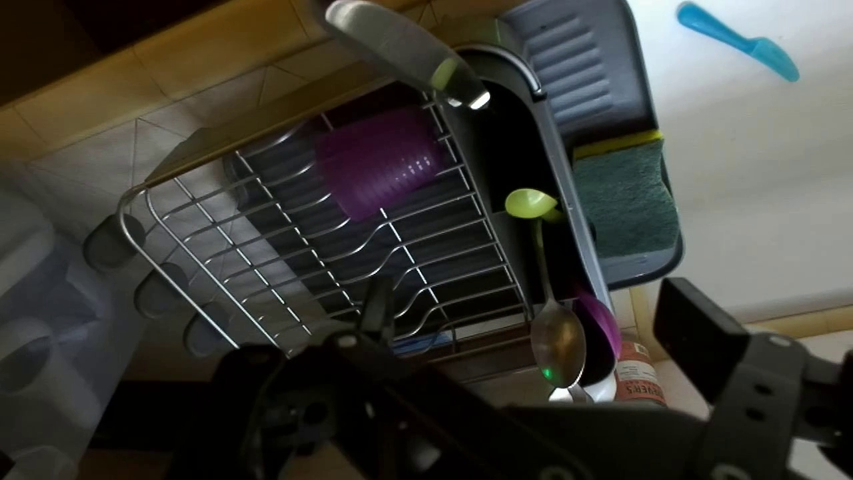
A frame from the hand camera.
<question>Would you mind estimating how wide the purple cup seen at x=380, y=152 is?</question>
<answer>8.8 centimetres</answer>
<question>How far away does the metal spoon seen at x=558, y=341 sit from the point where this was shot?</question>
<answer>37.3 centimetres</answer>
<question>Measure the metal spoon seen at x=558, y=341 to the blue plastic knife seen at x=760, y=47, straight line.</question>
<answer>44.7 centimetres</answer>
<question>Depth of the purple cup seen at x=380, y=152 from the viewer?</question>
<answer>36.3 centimetres</answer>
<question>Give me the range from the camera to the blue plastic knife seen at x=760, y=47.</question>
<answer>55.7 centimetres</answer>
